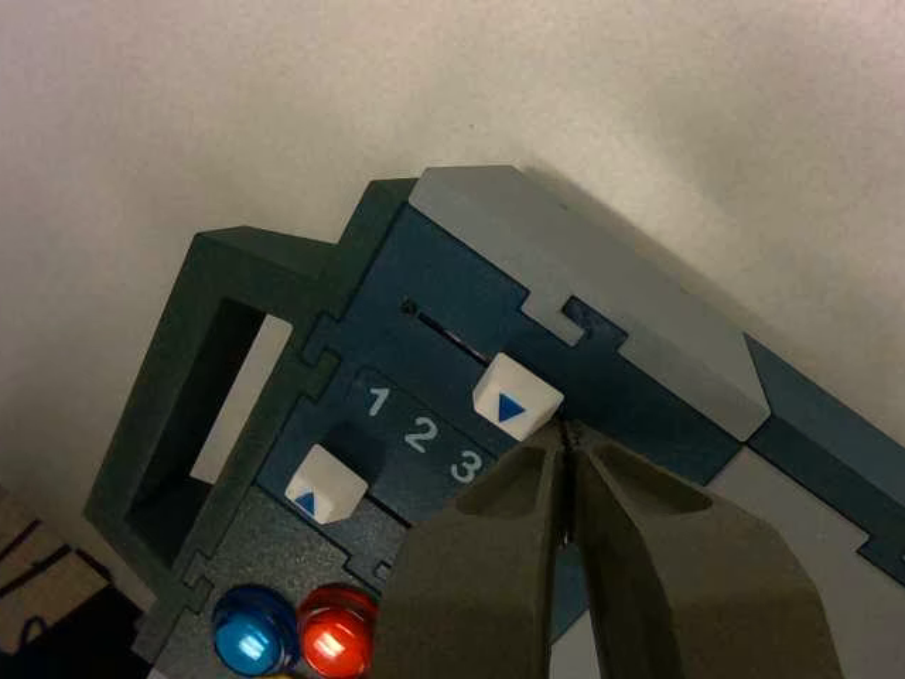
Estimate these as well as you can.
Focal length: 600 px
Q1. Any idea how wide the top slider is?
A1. Best guess: 1.8 centimeters.

